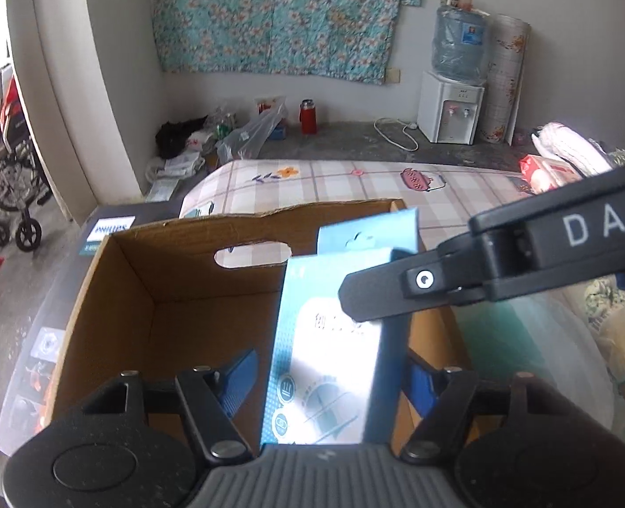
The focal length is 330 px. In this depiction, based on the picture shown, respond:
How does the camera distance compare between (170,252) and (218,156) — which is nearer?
(170,252)

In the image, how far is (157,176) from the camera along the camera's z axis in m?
1.452

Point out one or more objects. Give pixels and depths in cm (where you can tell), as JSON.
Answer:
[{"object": "cardboard box", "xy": [115, 310], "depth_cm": 27.7}, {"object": "blue plaster box", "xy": [327, 354]}, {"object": "checked sheet", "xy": [349, 187], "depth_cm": 52.3}]

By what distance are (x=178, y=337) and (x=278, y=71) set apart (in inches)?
63.59

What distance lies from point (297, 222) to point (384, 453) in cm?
25.1

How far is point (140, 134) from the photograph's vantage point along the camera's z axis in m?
1.362

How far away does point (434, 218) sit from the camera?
1.514 ft

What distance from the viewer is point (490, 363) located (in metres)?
0.208

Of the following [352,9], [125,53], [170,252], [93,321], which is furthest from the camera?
[352,9]

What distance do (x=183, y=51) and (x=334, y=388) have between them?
1.827m

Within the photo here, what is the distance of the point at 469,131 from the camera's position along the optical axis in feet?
5.115

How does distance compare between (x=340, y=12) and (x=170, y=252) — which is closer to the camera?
(x=170, y=252)

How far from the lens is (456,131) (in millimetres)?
1568

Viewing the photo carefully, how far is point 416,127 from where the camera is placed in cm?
175.4

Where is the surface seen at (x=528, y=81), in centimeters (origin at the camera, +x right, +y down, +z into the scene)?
(125.6, -105.6, 146.6)

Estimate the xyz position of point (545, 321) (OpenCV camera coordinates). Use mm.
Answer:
(179, 49, 205)

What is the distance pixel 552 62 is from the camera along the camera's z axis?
134.4 cm

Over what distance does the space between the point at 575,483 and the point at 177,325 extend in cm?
36.7
